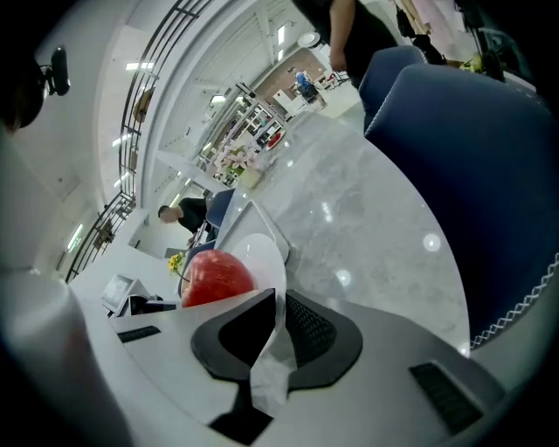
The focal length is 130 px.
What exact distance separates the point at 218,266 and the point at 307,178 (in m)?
0.248

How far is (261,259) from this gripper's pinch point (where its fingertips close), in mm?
42

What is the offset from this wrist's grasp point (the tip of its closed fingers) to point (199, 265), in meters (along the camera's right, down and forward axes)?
(-0.076, -0.011, 0.013)

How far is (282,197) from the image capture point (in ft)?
1.056

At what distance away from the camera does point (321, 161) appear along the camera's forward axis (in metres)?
0.274

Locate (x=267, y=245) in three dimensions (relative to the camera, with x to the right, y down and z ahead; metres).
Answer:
(-0.014, 0.023, 0.142)

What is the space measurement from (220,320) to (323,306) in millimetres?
60

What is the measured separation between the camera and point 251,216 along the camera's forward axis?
1.223 feet

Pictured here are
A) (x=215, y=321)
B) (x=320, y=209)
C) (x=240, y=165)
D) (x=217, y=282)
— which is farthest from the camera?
(x=240, y=165)

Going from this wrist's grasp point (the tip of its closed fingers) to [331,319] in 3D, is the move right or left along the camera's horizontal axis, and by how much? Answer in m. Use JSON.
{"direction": "right", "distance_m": 0.033}

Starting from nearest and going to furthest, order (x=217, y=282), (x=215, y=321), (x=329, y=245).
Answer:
(x=215, y=321), (x=217, y=282), (x=329, y=245)

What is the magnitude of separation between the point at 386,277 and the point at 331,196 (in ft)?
0.467

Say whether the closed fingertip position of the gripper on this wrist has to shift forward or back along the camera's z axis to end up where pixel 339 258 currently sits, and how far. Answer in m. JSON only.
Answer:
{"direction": "forward", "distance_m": 0.044}

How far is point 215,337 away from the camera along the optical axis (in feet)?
0.145

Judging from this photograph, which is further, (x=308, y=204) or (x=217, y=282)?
(x=308, y=204)

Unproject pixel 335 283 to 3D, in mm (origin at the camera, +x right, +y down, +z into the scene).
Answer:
(64, 68, 139)

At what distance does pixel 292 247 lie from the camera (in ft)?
0.714

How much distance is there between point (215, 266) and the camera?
0.121m

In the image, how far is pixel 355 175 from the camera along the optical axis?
0.614ft

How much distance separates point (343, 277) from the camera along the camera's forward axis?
0.136 meters

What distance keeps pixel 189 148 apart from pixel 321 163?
3.019 m

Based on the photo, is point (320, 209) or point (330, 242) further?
point (320, 209)

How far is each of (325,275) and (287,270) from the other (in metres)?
0.064

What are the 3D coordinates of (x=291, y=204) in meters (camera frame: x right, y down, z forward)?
(0.023, -0.043, 0.279)

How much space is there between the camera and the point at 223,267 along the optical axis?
12.4 cm

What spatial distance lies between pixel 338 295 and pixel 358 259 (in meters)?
0.046

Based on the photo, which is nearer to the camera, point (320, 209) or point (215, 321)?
point (215, 321)
